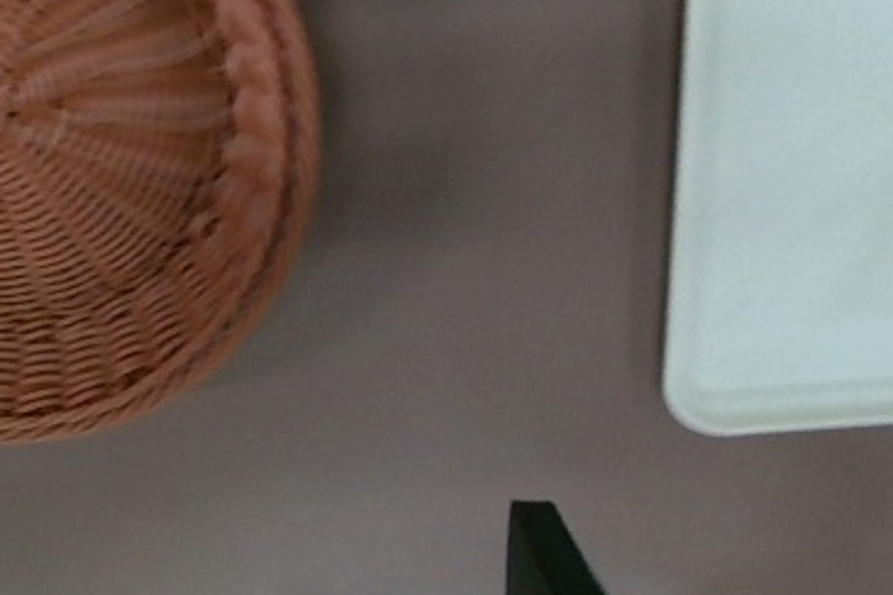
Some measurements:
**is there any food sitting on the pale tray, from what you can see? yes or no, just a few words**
no, it looks empty

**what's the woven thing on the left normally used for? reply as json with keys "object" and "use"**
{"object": "wicker basket", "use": "holding or carrying things like fruit or bread"}

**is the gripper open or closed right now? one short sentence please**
can't tell, since only one dark finger-like piece shows at the bottom edge.

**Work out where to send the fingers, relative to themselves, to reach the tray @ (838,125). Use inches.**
9.4 inches right, then 1.9 inches up, then 9.7 inches forward

